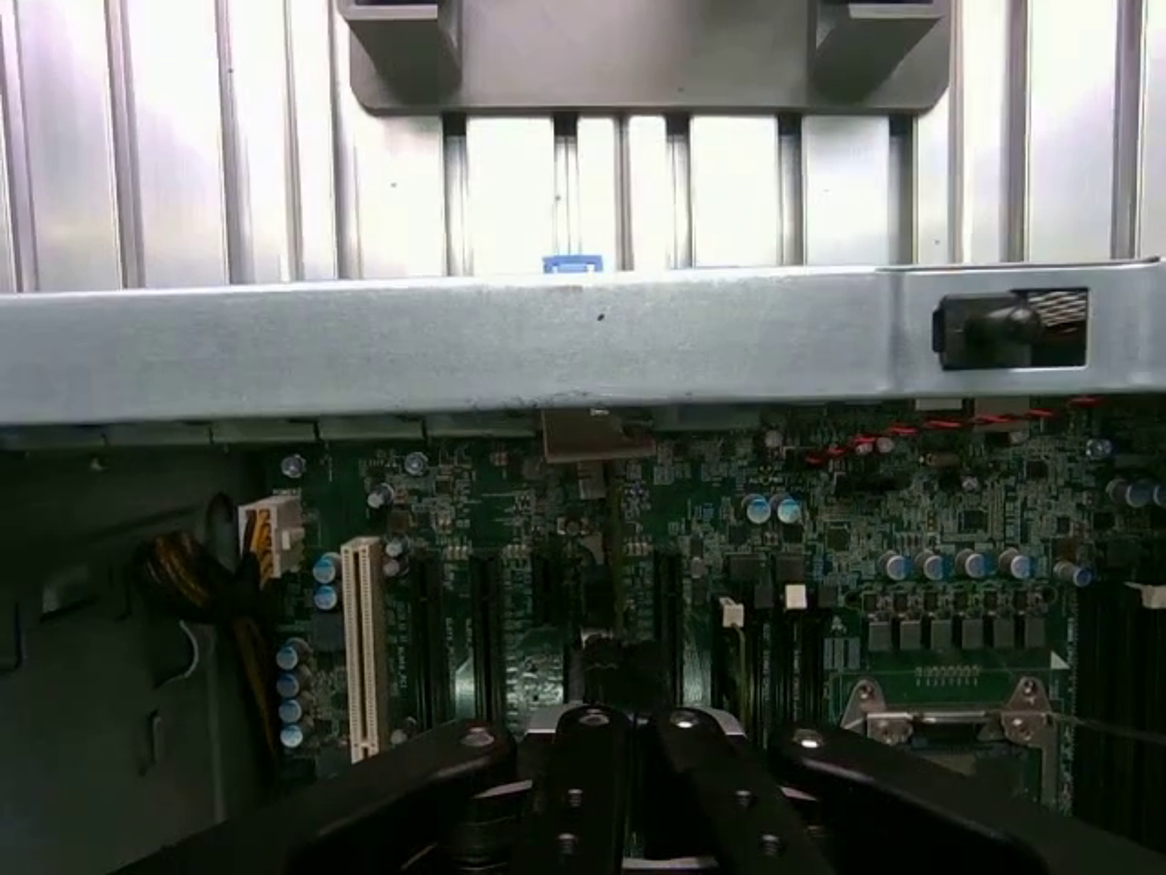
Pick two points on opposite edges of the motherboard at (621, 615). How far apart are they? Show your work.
Real span ≈ 27.8 cm
Edges: (280, 625), (1077, 603)
Span in pixels = √((1077 − 280)² + (625 − 603)²) = 797 px
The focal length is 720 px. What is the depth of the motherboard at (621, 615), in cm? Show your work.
Depth = focal length × real span ÷ span in pixels = 720 × 27.8 ÷ 797 = 25.1 cm
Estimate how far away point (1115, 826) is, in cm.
24.9
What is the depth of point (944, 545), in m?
0.246
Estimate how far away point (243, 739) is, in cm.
24.2
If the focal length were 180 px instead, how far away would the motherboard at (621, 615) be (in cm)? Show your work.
Depth = focal length × real span ÷ span in pixels = 180 × 27.8 ÷ 797 = 6.3 cm
